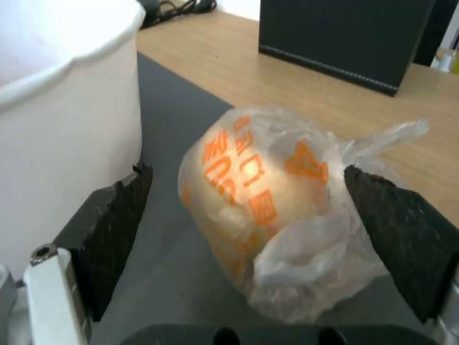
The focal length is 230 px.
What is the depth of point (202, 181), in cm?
12.8
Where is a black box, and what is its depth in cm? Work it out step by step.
Pixel: (362, 42)
Edge pixels: (258, 47), (416, 47)
Size in the image = 416 - 258 = 158 px
Physical size: about 20.8 cm
Depth = focal length * physical size / size in the image = 230 * 20.8 / 158 = 30.3 cm
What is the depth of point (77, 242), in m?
0.074
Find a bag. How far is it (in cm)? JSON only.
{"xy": [263, 192], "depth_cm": 11.4}
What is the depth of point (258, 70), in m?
0.351
